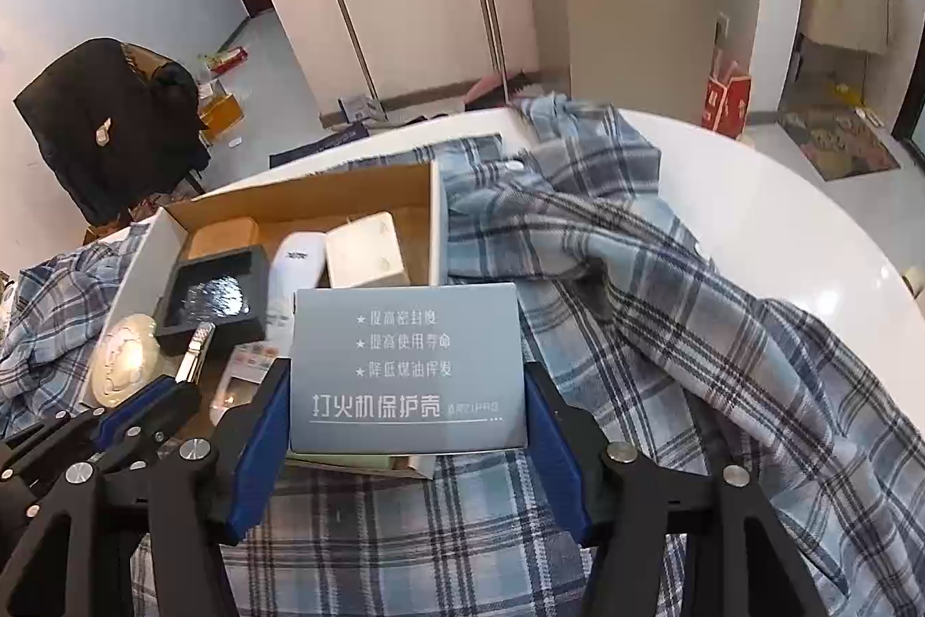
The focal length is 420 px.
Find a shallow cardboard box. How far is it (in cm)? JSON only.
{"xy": [323, 201], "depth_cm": 29.4}
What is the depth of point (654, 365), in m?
0.187
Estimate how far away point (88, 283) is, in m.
0.324
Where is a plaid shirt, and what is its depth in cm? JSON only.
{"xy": [449, 582], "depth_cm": 15.2}
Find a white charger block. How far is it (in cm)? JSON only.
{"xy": [362, 251], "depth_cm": 25.5}
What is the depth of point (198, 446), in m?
0.071
